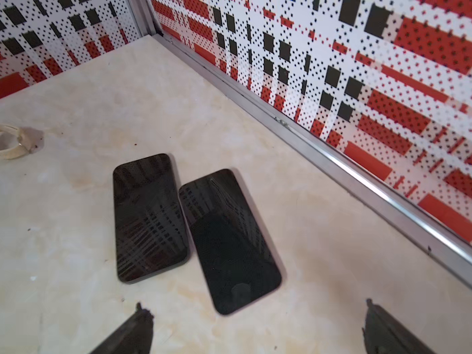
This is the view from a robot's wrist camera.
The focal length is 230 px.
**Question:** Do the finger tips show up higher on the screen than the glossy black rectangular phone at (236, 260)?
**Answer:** no

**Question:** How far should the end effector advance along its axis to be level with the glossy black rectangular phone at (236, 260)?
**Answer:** 11.7 centimeters

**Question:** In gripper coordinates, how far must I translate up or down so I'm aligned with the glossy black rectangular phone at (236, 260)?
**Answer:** 7.0 centimeters down

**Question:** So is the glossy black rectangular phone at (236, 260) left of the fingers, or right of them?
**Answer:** left

